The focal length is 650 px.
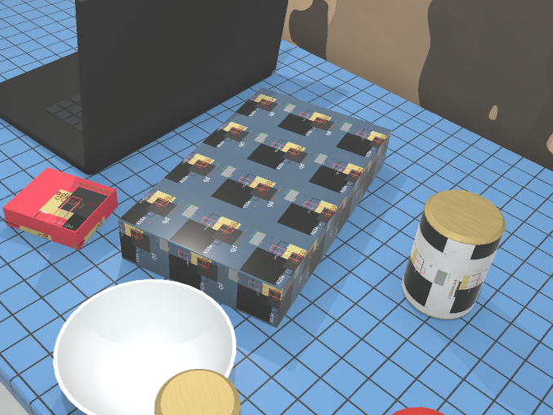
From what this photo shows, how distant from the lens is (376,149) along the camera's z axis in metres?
0.757

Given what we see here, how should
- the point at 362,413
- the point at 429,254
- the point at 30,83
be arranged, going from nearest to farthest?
the point at 362,413 < the point at 429,254 < the point at 30,83

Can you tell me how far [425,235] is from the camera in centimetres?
59.6

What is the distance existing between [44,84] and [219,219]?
0.400 meters

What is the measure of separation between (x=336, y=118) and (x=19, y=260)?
1.309 ft

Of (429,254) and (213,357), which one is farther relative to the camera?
(429,254)

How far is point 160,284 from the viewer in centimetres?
58.9

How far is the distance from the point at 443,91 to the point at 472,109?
0.050m

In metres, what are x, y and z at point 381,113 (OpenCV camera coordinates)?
(0.148, -0.133, 0.921)

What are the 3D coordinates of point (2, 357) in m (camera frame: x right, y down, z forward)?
(-0.239, 0.131, 0.569)

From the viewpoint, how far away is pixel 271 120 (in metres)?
0.786

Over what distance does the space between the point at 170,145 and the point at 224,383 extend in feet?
1.530

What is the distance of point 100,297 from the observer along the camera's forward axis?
1.876ft

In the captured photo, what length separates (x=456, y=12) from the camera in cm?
85.9

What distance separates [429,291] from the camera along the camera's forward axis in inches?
24.38

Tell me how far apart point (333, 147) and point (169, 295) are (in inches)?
10.76

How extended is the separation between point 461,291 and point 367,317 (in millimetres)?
93

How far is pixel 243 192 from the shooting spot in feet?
2.229

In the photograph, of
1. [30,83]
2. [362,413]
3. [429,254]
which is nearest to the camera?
[362,413]

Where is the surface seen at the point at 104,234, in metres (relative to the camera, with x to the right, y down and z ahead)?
(-0.183, 0.029, 0.695)

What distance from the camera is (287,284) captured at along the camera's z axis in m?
0.594

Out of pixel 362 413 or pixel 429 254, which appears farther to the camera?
pixel 429 254
